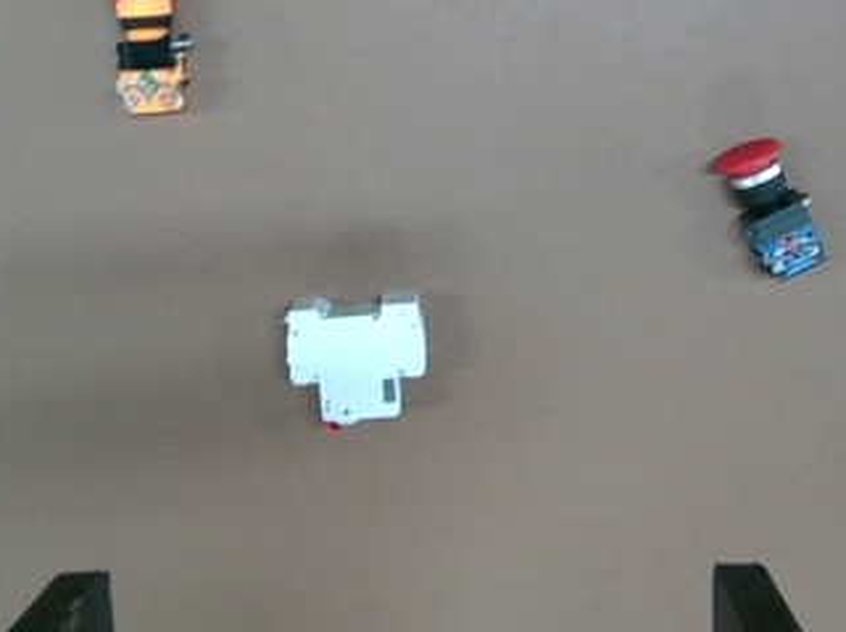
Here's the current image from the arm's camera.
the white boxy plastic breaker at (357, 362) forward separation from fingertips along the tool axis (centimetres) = 41.1
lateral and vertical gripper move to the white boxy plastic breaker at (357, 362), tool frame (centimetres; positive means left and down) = 5.5, 7.2
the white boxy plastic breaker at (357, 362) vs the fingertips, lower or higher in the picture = higher
